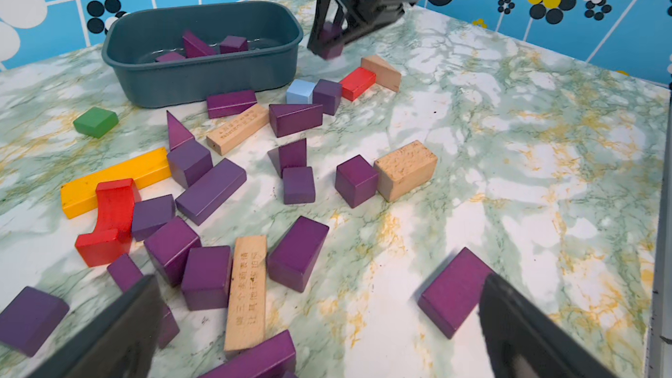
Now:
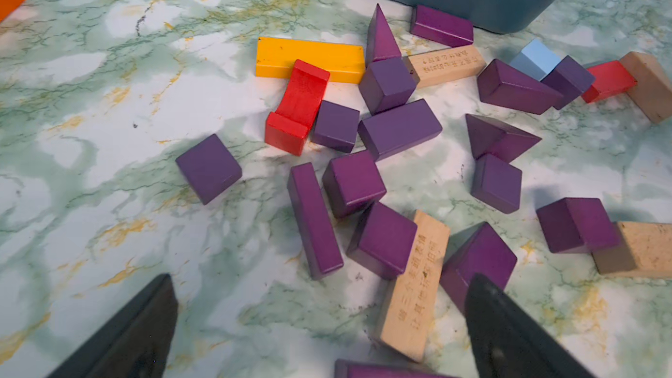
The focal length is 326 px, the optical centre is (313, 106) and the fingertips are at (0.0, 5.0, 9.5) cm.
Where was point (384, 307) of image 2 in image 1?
[225, 326]
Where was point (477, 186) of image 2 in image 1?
[285, 194]
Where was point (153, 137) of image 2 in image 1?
out of view
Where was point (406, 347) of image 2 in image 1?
[248, 342]
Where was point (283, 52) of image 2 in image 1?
[89, 186]
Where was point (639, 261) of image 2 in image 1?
[393, 177]
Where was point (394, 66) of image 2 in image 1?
[188, 146]
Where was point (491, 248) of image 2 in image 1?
[303, 230]
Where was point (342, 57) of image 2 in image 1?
[148, 162]
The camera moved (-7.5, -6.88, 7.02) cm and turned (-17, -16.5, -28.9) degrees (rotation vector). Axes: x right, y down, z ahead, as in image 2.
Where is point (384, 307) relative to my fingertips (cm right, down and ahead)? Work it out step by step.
Same point in image 1: (225, 326)
Lens distortion: small
Corrected for the turn = (225, 326) rotated by (17, 16.5, 28.9) degrees = (266, 165)
Parallax in y = 165 − 307 = -142 px
Pixels from centre = 165 − 106 = 59 px
Depth = (focal length × move down − pixels from centre × move ahead) / parallax = (326 × (-6.88) − 59 × 7.02) / (-142) = (-2242.88 − 414.18) / (-142) = -2657.06 / (-142) = 18.7 cm
Right of the camera ≈ 4.0 cm
Down from the camera ≈ 10.8 cm
Offset = (right, down, depth) − fingertips = (4.0, 10.8, 18.7) − (0.0, 5.0, 9.5) = (4.0, 5.8, 9.2) cm
Would the fingertips close on that exact spot? no
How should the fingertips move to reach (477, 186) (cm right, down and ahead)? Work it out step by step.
Same point in image 1: (285, 194)
Lens distortion: small
Corrected for the turn = (285, 194) rotated by (17, 16.5, 28.9) degrees = (361, 98)
Parallax in x = 361 − 477 = -116 px
Pixels from centre = 361 − 313 = 48 px
Depth = (focal length × move right − pixels from centre × move ahead) / parallax = (326 × (-7.5) − 48 × 7.02) / (-116) = (-2445 − 336.96) / (-116) = -2781.96 / (-116) = 24.0 cm
Right of the camera ≈ 12.0 cm
Down from the camera ≈ 5.5 cm
Offset = (right, down, depth) − fingertips = (12.0, 5.5, 24.0) − (0.0, 5.0, 9.5) = (12.0, 0.5, 14.5) cm
Would the fingertips close on that exact spot? no
